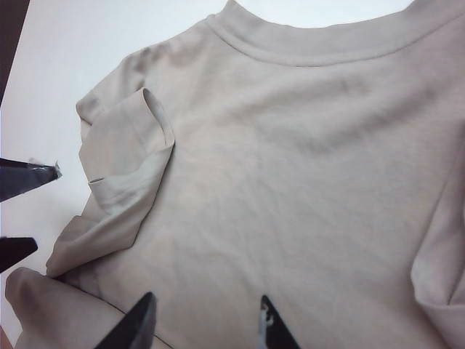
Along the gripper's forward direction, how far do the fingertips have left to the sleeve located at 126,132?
Approximately 215 mm.
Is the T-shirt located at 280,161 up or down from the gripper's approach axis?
Down.
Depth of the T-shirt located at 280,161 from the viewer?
Approximately 225 mm.
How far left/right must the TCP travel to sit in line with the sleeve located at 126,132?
97 mm to the left.
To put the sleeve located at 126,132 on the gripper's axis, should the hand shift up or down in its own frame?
Down.
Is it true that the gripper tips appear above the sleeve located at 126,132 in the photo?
No.
